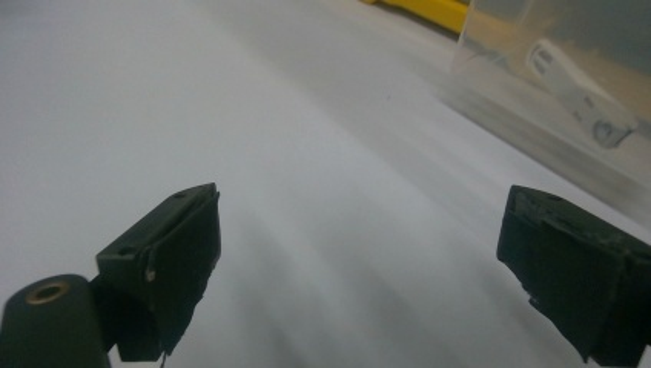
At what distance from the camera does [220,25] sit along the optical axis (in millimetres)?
268

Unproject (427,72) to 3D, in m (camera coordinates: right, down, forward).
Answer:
(0.071, -0.077, 0.229)

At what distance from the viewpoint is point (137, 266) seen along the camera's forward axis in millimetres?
61

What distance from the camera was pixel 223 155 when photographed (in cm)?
17.7

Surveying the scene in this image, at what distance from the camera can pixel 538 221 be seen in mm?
75

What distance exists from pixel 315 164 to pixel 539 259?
116mm

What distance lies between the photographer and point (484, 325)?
124mm

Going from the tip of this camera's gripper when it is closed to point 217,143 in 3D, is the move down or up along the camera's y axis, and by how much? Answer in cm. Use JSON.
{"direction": "up", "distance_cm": 3.1}

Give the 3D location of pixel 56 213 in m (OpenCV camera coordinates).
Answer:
(-0.124, 0.013, 0.153)

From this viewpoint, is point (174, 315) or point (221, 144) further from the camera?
point (221, 144)

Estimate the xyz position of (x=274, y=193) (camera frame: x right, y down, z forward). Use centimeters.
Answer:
(-2.4, 0.4, 16.2)

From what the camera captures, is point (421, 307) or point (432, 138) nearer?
point (421, 307)

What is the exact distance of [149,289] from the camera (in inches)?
2.51

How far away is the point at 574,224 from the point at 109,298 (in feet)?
0.308

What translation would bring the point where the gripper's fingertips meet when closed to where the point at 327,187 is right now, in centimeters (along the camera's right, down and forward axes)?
(-0.7, -0.7, 5.2)

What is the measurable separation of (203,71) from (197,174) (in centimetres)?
9.4

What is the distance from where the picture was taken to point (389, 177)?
17.0cm

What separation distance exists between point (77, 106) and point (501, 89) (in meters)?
0.242

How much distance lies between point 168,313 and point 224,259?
0.232ft

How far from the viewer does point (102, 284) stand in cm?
6.3

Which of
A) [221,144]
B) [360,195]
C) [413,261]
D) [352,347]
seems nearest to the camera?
[352,347]

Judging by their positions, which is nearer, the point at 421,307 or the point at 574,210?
the point at 574,210

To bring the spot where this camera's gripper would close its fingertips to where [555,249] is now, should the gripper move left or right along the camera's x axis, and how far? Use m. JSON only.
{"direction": "right", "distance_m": 0.040}

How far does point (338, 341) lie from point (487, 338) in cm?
5.5

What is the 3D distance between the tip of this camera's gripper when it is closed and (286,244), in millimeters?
45

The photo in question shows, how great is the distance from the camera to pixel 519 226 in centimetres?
8.2

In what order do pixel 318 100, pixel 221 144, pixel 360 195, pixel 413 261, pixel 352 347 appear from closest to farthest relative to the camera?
pixel 352 347 → pixel 413 261 → pixel 360 195 → pixel 221 144 → pixel 318 100
